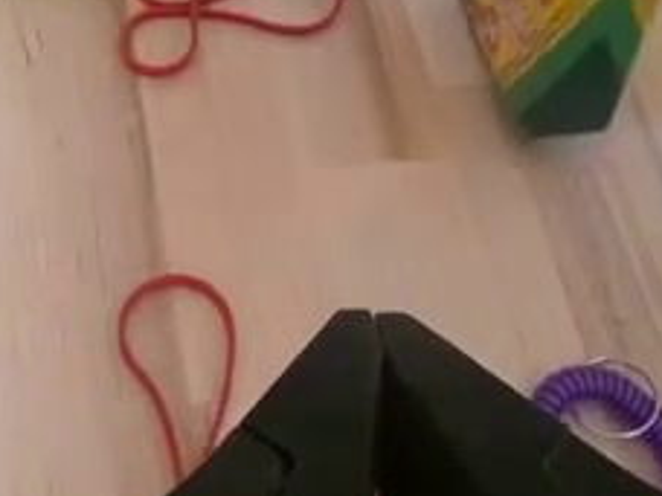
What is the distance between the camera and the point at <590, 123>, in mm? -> I'd estimate 290 millimeters.
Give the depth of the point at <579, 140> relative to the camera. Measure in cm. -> That's 30.7 centimeters.
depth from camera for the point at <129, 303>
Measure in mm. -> The camera is 243 millimeters from the point at <129, 303>.
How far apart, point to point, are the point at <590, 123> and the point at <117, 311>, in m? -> Roughly 0.153 meters in a straight line.
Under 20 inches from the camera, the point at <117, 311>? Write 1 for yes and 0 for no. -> 1
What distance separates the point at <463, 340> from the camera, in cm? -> About 26.4 centimeters from the camera.
